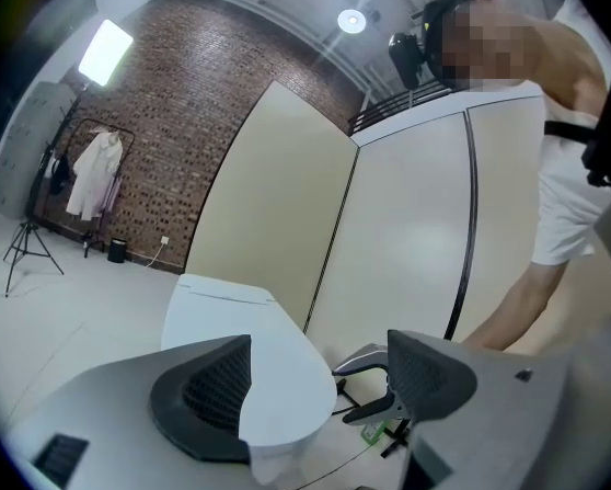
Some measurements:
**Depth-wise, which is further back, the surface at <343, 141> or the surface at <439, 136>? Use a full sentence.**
Comparing the surface at <439, 136> and the surface at <343, 141>, the more distant object is the surface at <343, 141>.

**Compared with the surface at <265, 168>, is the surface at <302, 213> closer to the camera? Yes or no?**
no

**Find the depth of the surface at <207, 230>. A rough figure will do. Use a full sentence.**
In this image, the depth of the surface at <207, 230> is roughly 32in.

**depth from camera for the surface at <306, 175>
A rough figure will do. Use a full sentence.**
Looking through the camera, the surface at <306, 175> is about 42in away.

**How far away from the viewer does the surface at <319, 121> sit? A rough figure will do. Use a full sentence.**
The camera's distance to the surface at <319, 121> comes out to 42in.

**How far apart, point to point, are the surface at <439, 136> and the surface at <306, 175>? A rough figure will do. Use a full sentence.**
Between the surface at <439, 136> and the surface at <306, 175>, the distance is 34in.

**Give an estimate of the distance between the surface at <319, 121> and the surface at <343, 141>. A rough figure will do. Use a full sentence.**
Taking depth into account, the surface at <319, 121> and the surface at <343, 141> are 10in apart.

